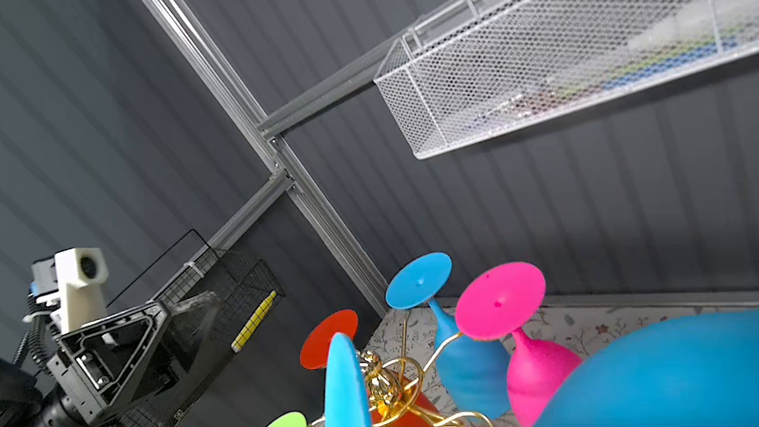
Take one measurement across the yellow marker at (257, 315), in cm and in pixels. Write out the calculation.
Real size ≈ 11.2 cm
Edge pixels: (234, 349), (275, 291)
Apparent size = √((275 - 234)² + (349 - 291)²) = 71 px
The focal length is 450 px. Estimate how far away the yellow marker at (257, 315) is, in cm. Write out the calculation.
Depth = focal length × real size / apparent size = 450 × 11.2 / 71 = 71.0 cm
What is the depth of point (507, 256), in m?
0.804
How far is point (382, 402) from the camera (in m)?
0.375
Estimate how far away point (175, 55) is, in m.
0.816
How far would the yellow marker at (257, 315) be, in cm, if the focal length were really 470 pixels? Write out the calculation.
Depth = focal length × real size / apparent size = 470 × 11.2 / 71 = 74.1 cm
